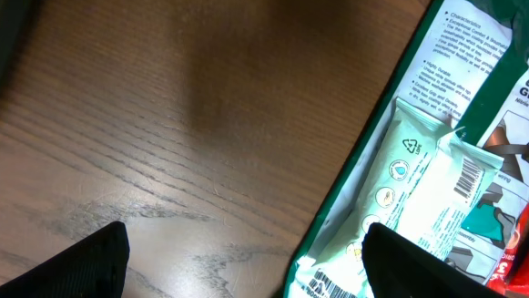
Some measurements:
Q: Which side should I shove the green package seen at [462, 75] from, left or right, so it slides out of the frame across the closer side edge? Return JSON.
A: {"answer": "left"}
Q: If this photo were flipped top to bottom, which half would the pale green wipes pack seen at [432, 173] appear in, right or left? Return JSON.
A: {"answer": "right"}
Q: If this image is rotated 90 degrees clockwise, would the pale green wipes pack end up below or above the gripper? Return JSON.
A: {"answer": "below"}
